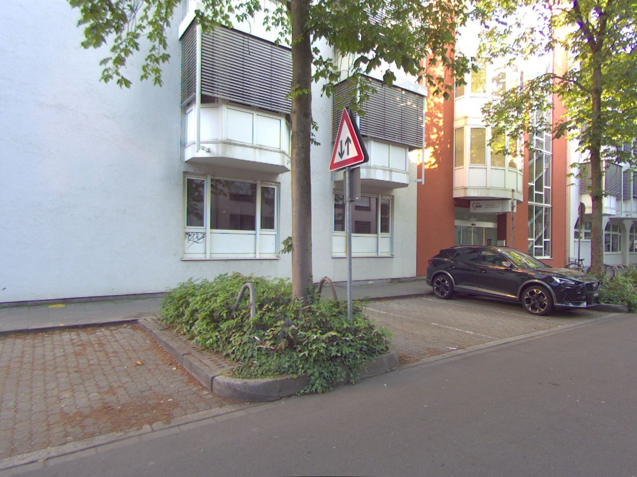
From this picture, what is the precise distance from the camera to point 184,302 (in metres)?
6.05

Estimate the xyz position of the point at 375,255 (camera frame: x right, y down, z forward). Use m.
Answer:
(2.00, 0.58, 13.68)

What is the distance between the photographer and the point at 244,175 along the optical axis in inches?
427

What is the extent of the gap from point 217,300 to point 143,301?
4.21 metres

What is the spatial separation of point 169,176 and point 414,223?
30.6ft

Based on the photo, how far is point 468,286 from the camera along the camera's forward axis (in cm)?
1049

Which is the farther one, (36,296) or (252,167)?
(252,167)

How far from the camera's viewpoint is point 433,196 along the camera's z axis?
1587 centimetres

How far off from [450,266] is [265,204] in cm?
664

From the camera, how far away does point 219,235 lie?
415 inches

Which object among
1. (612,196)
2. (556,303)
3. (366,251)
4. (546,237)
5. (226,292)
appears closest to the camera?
(226,292)

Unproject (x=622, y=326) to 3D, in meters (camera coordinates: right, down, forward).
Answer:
(5.81, 1.62, 7.33)

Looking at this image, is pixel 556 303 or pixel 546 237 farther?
pixel 546 237

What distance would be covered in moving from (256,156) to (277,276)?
13.7 feet

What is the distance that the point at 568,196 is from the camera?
22710 mm

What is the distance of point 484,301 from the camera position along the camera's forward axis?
1022 cm

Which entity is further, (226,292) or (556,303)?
(556,303)

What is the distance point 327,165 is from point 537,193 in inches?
900

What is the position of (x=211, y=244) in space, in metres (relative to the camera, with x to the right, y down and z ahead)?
(-2.83, 0.15, 10.43)

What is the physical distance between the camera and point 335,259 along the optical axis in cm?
1267

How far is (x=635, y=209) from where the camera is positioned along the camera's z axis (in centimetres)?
2612

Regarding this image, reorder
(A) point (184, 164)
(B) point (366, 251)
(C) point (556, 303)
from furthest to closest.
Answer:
1. (B) point (366, 251)
2. (A) point (184, 164)
3. (C) point (556, 303)

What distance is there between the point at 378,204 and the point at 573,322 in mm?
8933
